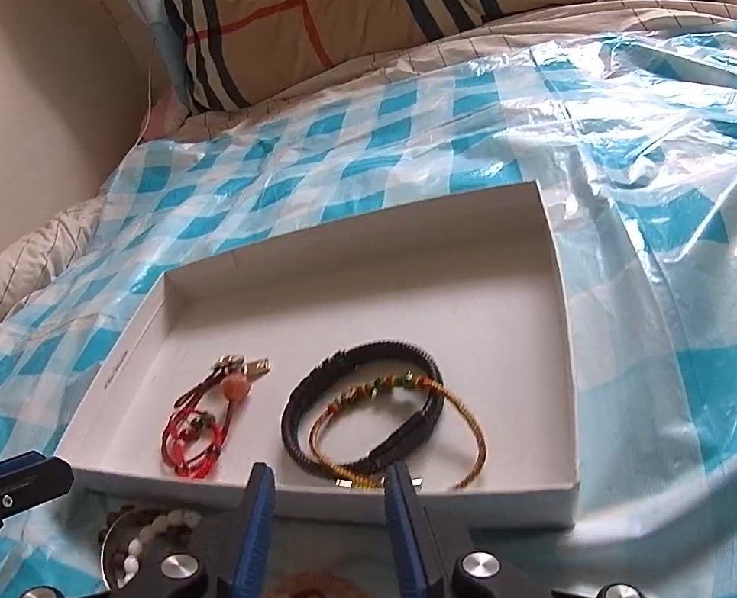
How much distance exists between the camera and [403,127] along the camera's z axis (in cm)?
54.4

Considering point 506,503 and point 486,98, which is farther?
point 486,98

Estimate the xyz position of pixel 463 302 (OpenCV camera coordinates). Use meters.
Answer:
(0.051, 0.001, 0.252)

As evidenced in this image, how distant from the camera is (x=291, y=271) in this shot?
326 millimetres

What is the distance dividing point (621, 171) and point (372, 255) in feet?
0.590

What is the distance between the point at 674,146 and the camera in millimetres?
270

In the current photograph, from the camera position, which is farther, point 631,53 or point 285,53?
point 285,53

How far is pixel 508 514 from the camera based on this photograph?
14.0cm

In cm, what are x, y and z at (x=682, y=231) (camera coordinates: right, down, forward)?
(16.0, -4.0, 20.0)

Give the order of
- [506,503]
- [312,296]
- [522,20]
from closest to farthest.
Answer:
[506,503] → [312,296] → [522,20]

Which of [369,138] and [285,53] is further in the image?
[285,53]

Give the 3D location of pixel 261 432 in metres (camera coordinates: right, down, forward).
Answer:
(-0.056, 0.070, 0.236)

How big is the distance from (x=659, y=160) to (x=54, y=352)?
550mm

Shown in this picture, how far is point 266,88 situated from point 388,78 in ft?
1.031

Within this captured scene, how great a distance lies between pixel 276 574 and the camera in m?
0.168

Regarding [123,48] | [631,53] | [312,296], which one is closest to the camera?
[312,296]

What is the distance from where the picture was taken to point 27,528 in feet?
0.691

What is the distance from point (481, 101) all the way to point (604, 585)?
50.2 centimetres

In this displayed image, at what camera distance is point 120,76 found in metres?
1.087

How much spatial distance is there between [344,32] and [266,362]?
0.773m

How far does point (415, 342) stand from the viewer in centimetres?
24.4

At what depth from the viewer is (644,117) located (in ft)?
1.078

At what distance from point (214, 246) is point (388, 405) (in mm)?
294
